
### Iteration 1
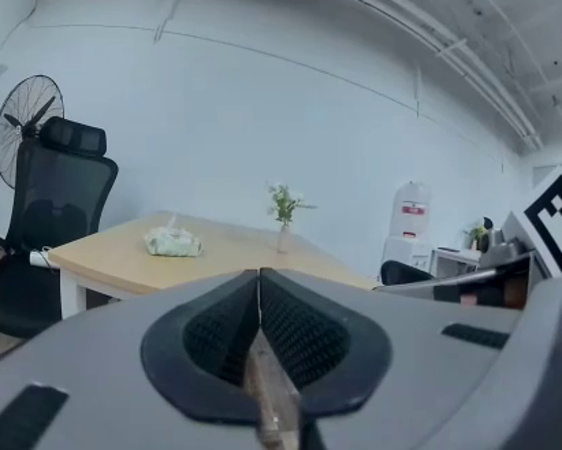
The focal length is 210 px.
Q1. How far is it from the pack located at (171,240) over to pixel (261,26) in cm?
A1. About 179.6 cm

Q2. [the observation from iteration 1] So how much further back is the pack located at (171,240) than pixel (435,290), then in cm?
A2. About 42.8 cm


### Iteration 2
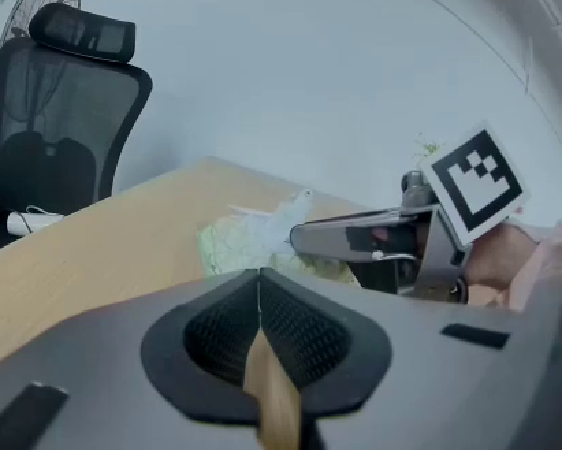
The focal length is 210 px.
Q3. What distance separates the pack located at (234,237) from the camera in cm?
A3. About 20.4 cm

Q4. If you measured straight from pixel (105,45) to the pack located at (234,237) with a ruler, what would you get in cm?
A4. About 71.5 cm

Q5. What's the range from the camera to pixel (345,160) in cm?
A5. About 97.0 cm


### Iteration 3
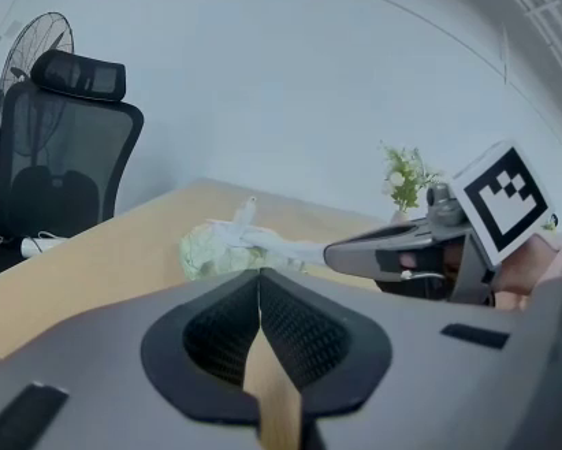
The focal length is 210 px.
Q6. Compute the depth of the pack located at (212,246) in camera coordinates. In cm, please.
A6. About 25.1 cm

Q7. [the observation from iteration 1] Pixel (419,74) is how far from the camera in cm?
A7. About 171.7 cm

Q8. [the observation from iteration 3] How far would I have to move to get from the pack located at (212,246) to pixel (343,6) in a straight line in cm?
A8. About 141.5 cm

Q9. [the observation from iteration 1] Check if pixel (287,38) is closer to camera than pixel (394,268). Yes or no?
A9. No

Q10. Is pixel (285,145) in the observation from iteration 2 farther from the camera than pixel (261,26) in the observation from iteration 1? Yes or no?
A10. No

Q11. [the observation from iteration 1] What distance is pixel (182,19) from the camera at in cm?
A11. About 100.4 cm

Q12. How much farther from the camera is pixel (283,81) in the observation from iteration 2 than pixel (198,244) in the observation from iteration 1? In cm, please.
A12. 14.8 cm

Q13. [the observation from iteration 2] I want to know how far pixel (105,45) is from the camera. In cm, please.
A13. About 32.9 cm

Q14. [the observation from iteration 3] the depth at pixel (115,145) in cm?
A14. About 54.5 cm

